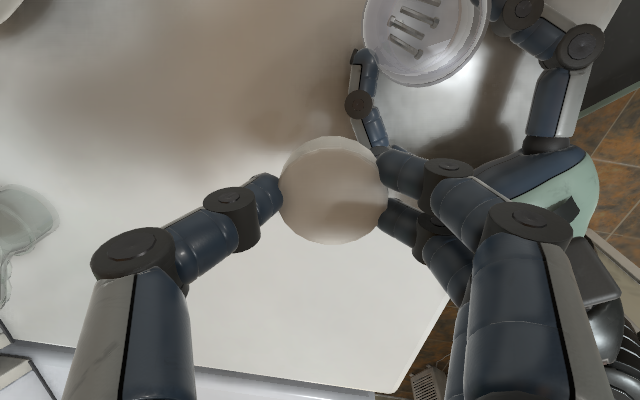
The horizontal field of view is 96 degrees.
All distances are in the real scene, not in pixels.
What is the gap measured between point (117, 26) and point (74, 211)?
181mm

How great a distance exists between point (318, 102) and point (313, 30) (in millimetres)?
45

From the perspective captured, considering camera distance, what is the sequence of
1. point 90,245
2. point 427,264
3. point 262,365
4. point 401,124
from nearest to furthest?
point 427,264 < point 401,124 < point 90,245 < point 262,365

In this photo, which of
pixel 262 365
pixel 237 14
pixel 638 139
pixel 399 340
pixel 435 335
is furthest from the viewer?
pixel 435 335

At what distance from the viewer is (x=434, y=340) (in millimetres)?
1793

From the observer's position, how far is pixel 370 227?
0.422 ft

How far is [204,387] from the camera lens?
43.4cm

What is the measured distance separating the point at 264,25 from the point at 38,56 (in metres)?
0.166

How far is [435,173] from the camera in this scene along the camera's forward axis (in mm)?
96

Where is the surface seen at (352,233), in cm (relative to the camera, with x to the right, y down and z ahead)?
(1.5, 1.5, 13.1)

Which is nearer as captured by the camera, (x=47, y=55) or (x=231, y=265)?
(x=47, y=55)

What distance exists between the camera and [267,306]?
1.087ft

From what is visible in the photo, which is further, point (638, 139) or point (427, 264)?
point (638, 139)

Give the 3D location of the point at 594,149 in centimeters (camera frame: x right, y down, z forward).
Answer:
(106.7, -19.6, 113.2)

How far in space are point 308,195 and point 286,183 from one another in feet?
0.034

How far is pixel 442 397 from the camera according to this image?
5.738 ft

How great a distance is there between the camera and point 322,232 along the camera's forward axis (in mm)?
131

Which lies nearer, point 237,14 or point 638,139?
point 237,14

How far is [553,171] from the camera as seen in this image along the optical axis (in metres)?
0.155

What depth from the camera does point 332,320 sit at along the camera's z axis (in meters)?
0.337

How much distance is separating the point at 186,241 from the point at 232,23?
0.164 meters

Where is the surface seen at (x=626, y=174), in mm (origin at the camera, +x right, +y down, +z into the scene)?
(1238, -103, 1176)

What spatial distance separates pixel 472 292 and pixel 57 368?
60.5 cm
